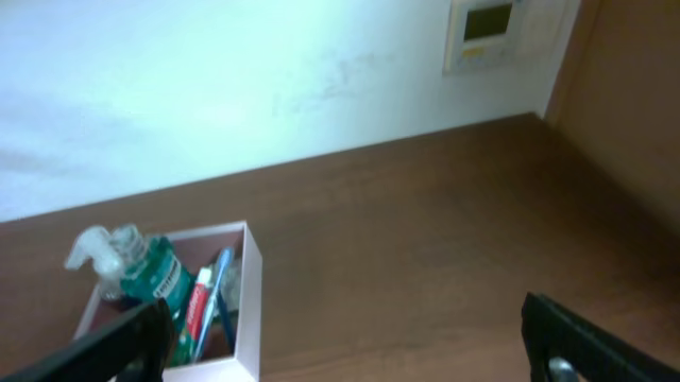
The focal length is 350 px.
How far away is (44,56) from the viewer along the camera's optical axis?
50.7cm

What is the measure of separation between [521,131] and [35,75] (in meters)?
0.88

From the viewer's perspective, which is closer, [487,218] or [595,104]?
[487,218]

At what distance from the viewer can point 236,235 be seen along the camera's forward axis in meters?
0.51

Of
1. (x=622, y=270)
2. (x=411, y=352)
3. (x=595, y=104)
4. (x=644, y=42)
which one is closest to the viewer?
(x=411, y=352)

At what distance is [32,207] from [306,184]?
1.812 ft

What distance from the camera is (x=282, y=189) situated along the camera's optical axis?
672 mm

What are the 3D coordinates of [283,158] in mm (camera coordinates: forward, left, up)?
(725, 113, 66)

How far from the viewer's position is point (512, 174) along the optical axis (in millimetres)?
640

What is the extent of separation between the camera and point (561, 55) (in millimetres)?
682

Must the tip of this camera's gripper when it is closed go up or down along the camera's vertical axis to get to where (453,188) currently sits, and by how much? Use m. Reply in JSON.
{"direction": "up", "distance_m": 0.038}

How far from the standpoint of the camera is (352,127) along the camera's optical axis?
2.311 ft

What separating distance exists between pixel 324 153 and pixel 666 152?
57.9 centimetres

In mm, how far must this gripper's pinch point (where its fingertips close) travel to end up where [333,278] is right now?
440

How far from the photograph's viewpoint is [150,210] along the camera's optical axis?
665 mm

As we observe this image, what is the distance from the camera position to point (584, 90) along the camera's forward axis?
66.7cm

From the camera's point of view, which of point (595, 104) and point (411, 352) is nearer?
point (411, 352)

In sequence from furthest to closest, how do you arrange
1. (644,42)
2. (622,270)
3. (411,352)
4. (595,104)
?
(595,104), (644,42), (622,270), (411,352)

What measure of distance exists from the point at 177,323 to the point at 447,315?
368 millimetres

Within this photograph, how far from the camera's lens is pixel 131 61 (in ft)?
1.75

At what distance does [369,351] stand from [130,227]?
32.8 centimetres

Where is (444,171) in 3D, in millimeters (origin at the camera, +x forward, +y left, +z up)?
(664, -207, 36)

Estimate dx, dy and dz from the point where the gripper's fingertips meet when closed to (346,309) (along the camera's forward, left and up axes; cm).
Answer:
(39.1, -1.4, -13.4)

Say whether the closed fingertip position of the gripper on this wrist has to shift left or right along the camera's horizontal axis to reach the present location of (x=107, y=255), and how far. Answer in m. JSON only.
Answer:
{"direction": "left", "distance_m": 0.264}

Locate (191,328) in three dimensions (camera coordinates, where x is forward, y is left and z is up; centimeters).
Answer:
(45.7, 19.3, -18.5)

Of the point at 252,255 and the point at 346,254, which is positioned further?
the point at 346,254

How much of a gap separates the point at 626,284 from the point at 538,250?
112 mm
